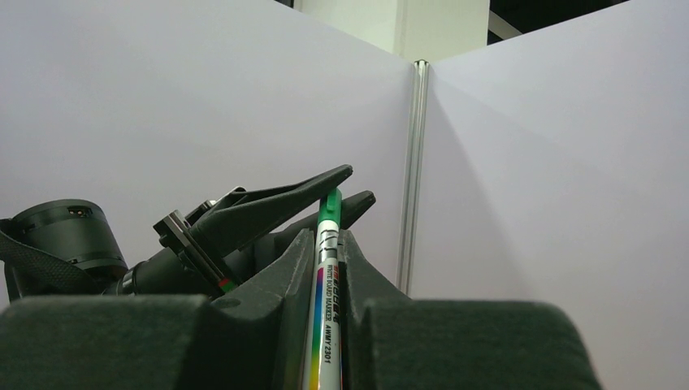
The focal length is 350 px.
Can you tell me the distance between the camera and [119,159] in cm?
57.3

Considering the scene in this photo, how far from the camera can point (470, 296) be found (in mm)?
796

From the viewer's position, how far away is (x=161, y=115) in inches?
24.03

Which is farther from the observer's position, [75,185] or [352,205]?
[75,185]

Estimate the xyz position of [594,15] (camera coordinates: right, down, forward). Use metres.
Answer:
(0.467, -0.327, 0.638)

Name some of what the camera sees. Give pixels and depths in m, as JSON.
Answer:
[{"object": "white barrel", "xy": [328, 308], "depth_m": 0.095}]

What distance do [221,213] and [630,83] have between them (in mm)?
721

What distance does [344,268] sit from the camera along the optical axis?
102 mm

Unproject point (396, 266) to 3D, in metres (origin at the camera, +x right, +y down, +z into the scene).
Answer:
(0.145, 0.197, 0.929)

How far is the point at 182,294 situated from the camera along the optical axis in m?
0.19

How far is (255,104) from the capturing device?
0.70 m

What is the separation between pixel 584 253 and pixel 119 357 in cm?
75.8

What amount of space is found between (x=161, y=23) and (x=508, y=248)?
801mm

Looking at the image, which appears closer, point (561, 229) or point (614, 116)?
point (614, 116)

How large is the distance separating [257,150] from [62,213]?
0.49 meters

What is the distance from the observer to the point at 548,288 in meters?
0.67

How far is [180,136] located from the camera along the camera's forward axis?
24.69 inches

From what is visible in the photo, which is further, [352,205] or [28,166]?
[28,166]
